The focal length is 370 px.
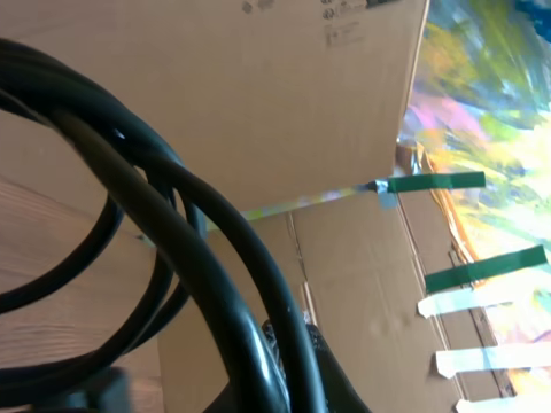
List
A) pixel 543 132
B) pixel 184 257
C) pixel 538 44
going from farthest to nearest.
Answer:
1. pixel 538 44
2. pixel 543 132
3. pixel 184 257

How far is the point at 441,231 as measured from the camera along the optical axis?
3.138 feet

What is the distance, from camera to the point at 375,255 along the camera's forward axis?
3.211ft

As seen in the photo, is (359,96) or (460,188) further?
(460,188)

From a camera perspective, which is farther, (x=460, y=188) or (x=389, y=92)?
(x=460, y=188)

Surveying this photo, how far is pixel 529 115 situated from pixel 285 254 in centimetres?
78.5

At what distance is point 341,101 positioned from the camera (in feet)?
2.177

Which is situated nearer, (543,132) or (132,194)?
(132,194)

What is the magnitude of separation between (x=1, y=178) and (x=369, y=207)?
81.9 centimetres

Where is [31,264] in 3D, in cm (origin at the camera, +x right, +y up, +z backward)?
(-44.1, -10.5, -69.6)

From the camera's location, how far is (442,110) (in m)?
1.060

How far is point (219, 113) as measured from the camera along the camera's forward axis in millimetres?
640

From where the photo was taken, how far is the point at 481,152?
3.267 feet

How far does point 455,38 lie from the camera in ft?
3.693

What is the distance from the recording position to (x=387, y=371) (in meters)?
0.891

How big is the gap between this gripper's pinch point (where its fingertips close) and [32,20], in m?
0.502

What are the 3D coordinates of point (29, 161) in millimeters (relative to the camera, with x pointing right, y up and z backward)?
(-428, 79, -670)

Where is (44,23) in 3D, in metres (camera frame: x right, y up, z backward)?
(-0.265, 0.210, -0.440)

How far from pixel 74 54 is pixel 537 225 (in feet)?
3.415

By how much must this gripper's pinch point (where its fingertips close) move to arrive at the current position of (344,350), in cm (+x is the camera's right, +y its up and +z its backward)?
(17.1, -32.8, -83.2)

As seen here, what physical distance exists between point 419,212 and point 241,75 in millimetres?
643

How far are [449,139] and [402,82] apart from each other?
0.475 metres

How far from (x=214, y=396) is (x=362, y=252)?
0.535m

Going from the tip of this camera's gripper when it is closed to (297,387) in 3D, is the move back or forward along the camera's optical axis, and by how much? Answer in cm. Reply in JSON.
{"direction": "back", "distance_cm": 2.6}

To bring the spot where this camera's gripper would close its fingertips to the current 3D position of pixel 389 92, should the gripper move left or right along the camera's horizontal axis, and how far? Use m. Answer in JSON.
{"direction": "right", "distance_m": 0.202}

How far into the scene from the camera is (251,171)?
0.843m

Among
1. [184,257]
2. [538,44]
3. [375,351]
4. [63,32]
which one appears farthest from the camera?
[538,44]
